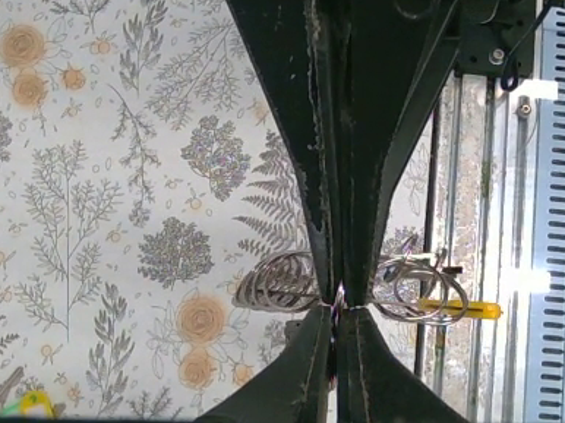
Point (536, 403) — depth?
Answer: approx. 0.447 metres
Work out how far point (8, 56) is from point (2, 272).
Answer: approx. 0.191 metres
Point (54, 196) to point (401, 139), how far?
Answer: approx. 0.420 metres
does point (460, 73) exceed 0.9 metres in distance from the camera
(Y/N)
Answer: N
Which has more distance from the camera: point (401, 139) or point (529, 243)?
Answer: point (529, 243)
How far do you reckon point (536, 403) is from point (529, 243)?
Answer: approx. 0.136 metres
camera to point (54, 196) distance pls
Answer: approx. 0.506 metres
